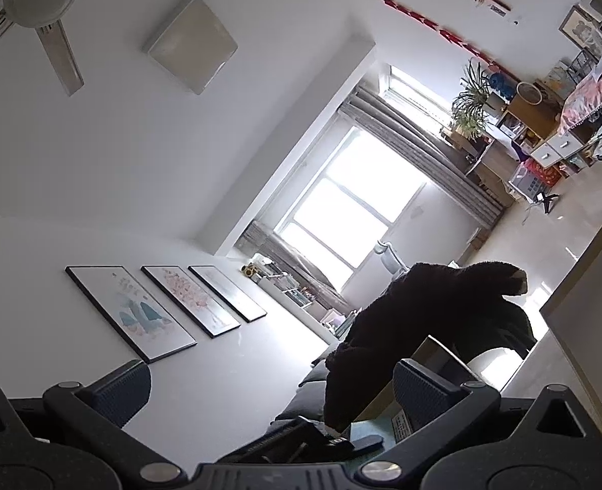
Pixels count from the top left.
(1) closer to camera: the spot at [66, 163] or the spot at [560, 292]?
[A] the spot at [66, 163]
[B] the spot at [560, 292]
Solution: B
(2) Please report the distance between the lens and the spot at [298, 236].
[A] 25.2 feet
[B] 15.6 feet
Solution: B
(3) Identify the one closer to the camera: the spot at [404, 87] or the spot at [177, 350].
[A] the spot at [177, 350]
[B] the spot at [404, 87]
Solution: A
